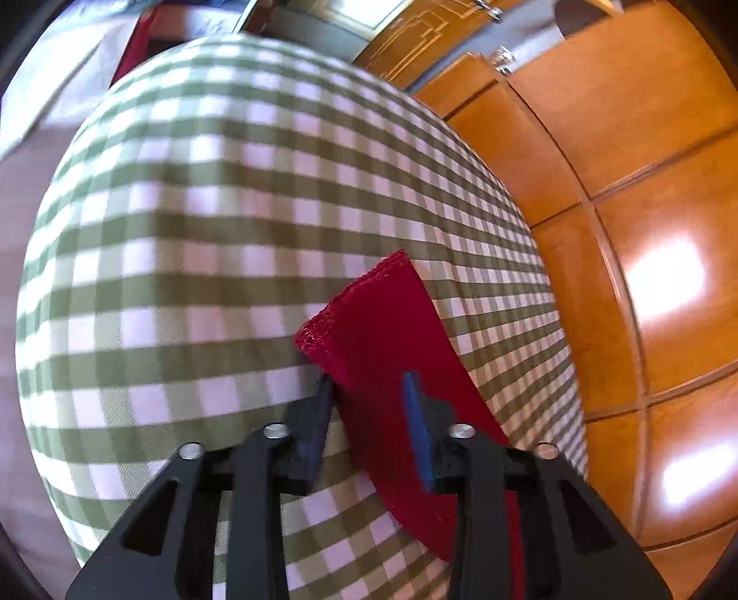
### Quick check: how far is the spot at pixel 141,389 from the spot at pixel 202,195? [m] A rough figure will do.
0.09 meters

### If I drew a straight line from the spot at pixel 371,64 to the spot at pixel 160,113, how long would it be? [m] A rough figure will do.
1.74 meters

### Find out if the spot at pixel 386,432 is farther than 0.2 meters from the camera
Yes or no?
No

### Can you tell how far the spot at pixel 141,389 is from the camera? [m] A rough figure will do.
0.07 meters

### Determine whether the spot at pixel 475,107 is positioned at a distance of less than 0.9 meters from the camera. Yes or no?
Yes

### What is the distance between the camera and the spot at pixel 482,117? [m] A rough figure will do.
0.57 meters

